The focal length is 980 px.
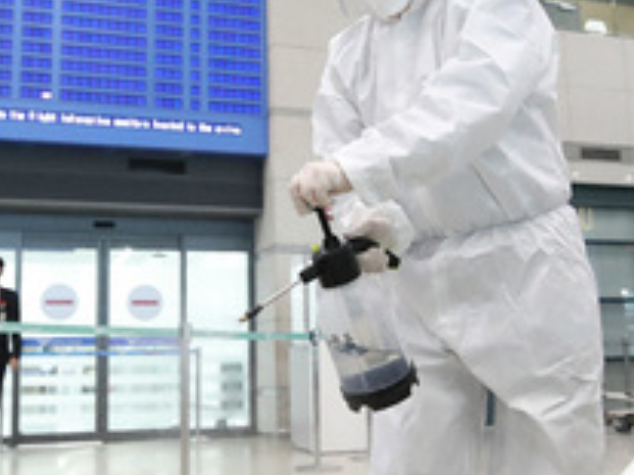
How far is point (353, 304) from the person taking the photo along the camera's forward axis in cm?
201

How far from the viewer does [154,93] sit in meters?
6.74

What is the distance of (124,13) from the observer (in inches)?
265

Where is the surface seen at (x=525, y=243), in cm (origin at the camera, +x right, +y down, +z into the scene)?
(40, 1, 186)

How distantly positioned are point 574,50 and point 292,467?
5.09 m

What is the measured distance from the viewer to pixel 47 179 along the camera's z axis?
676 cm

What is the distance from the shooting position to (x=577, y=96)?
905cm

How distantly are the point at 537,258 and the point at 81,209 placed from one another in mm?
5728

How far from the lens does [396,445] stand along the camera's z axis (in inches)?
75.6

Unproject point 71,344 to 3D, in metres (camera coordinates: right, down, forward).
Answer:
(-1.86, 0.80, 7.63)

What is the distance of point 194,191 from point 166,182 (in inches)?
8.2

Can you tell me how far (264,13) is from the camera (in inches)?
277

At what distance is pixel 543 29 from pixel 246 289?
239 inches

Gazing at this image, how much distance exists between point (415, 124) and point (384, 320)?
0.48 metres

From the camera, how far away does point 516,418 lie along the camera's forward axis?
1.88 m

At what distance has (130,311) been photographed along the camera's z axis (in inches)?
305

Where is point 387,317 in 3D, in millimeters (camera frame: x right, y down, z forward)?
(146, 159, 2013)

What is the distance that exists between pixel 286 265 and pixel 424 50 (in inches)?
196
